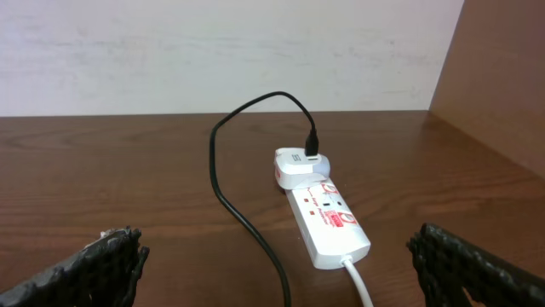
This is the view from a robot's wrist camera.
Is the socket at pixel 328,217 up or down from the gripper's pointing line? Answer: In the gripper's own frame, pointing straight at the socket at pixel 328,217 requires the gripper to move down.
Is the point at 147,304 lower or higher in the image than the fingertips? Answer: In the image, the point at 147,304 appears lower than the fingertips.
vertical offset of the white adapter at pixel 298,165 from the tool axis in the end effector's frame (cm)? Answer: For the arm to point straight at the white adapter at pixel 298,165, its up/down shift in the end effector's frame is 8.8 centimeters down.
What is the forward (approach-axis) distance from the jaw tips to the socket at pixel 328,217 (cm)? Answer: Approximately 18.2 centimeters.
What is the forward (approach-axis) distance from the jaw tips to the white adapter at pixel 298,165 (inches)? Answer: Approximately 9.4 inches.
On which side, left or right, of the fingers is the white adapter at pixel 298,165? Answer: Looks like right.
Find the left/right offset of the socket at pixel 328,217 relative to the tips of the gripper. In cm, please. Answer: For the socket at pixel 328,217: 6.5 centimeters to the right.
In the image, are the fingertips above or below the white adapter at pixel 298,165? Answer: In the image, the fingertips are below the white adapter at pixel 298,165.
